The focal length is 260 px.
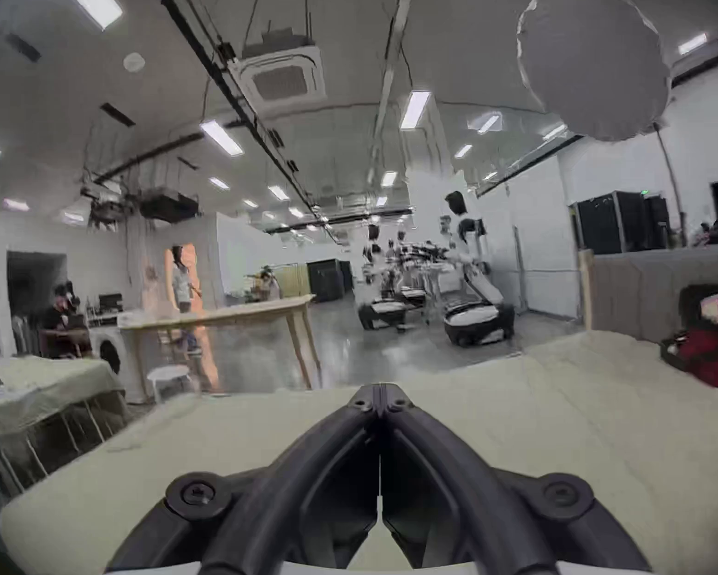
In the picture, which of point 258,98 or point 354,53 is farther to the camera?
point 354,53

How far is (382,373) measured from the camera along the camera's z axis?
2.221m

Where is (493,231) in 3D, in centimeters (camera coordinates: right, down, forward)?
(198.9, -81.4, 347.3)

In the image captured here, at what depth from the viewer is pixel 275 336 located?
4.676 metres

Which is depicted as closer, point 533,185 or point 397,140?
point 533,185

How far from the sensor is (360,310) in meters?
3.834

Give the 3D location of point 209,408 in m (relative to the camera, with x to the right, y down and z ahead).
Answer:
(-0.592, 0.477, 0.864)

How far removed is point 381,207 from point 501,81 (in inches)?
203.95

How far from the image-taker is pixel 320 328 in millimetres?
4714

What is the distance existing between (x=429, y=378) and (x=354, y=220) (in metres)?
7.666

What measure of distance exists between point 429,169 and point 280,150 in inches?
181.71

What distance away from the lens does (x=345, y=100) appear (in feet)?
17.309

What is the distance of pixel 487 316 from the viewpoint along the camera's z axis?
2.231 metres

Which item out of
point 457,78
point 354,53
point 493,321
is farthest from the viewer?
point 457,78

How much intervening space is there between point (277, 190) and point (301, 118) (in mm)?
2089

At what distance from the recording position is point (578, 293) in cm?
200.8

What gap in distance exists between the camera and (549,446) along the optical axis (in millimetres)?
391

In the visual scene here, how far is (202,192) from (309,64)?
6.320 metres

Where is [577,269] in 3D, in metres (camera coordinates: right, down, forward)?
(2.153, -0.151, 1.983)

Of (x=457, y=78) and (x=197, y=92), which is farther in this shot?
(x=457, y=78)

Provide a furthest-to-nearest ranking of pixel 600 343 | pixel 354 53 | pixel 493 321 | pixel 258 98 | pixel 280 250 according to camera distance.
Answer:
pixel 280 250 > pixel 354 53 > pixel 258 98 > pixel 493 321 > pixel 600 343

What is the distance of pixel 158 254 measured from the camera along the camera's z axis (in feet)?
20.151

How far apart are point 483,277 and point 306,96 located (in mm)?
3091
